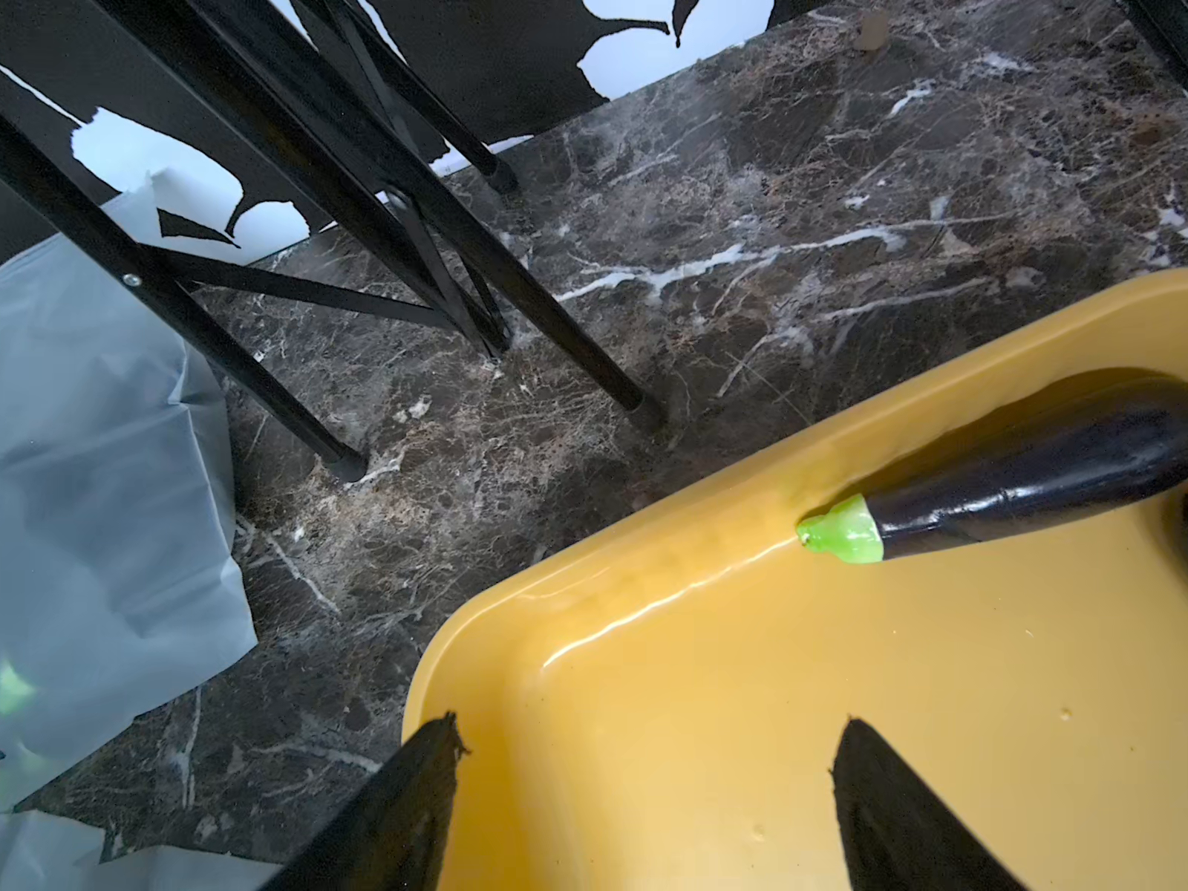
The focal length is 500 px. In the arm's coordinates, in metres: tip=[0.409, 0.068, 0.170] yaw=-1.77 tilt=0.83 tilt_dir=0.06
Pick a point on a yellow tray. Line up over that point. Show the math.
Yellow tray: pixel (705, 695)
Going straight down, the gripper lands at: (729, 683)
Offset right in the picture ≈ -0.012 m
Offset up in the picture ≈ -0.006 m
Picture right, in the arm's axes = (cos(yaw), sin(yaw)) = (cos(-1.77), sin(-1.77)) = (-0.198, -0.980)
Picture up, in the arm's axes = (-sin(yaw), cos(yaw)) = (0.980, -0.198)
Move = offset right × picture right + offset up × picture up = -0.012 × (-0.198, -0.980) + (-0.006) × (0.980, -0.198) = (-0.004, 0.013) m
New position = tip + move = (0.409, 0.068) + (-0.004, 0.013) = (0.405, 0.081) m
Distance to move = √((-0.004)² + 0.013²) = 0.014 m
Lined up before the move (within 0.02 m)? 0.014 < 0.02, so yes
